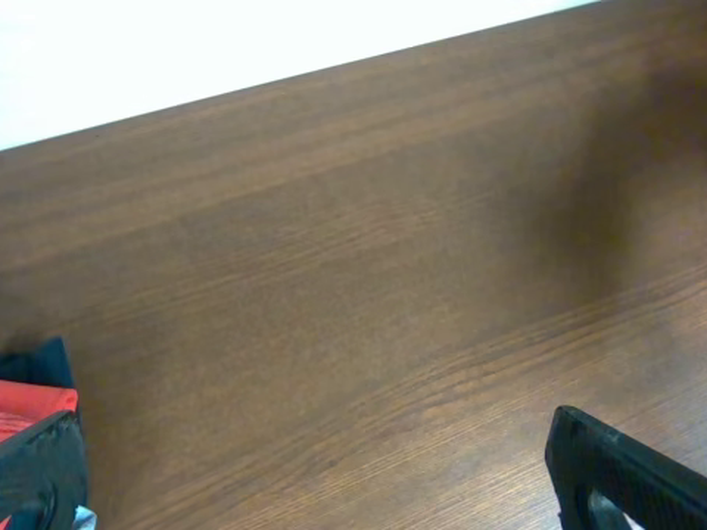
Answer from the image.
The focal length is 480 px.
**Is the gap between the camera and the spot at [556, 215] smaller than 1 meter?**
yep

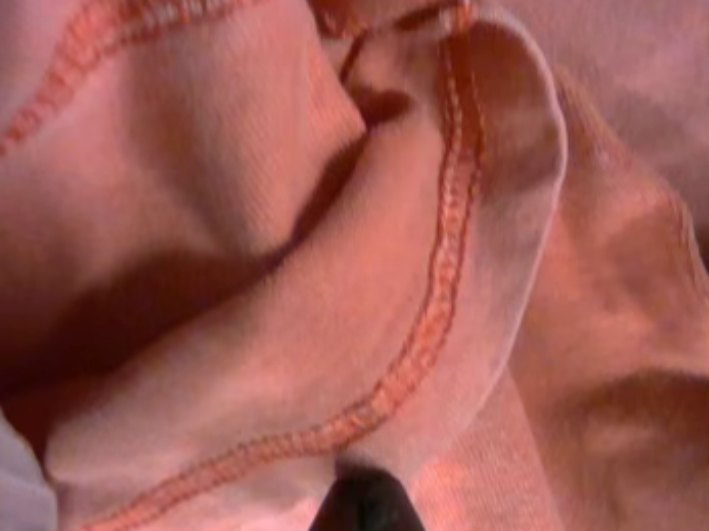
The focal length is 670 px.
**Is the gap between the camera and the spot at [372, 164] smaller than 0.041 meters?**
nope

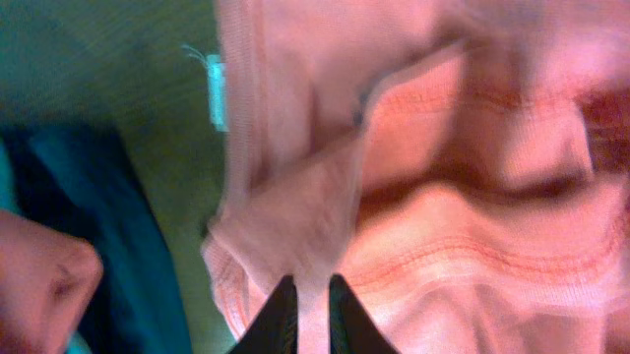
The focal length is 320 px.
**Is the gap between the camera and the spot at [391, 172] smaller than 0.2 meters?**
yep

